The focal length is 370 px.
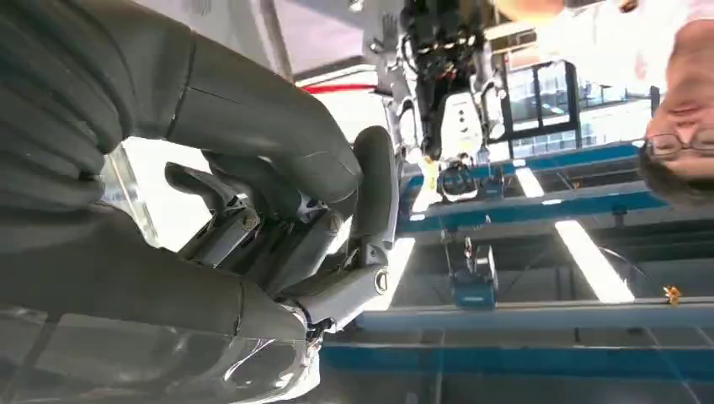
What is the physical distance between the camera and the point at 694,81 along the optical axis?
2.531ft

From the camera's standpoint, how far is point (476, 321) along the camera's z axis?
2.592 m

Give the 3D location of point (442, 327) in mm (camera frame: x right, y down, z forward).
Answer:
(626, 906, 2677)

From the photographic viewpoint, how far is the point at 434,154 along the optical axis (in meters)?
2.206

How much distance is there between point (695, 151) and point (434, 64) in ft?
4.940

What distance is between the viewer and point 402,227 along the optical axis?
4.869 meters

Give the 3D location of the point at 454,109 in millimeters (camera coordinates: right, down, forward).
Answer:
(556, -546, 2090)

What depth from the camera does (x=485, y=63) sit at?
2202 millimetres

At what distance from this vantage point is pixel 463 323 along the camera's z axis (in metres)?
2.621

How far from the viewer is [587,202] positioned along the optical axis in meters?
4.111

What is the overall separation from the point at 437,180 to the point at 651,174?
151.6 centimetres

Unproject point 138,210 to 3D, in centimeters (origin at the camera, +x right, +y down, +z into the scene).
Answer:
(-186.9, 5.1, 309.0)

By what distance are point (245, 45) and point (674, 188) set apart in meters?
1.453

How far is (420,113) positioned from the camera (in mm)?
2172

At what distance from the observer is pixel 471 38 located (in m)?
2.174

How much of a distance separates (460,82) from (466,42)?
0.759ft
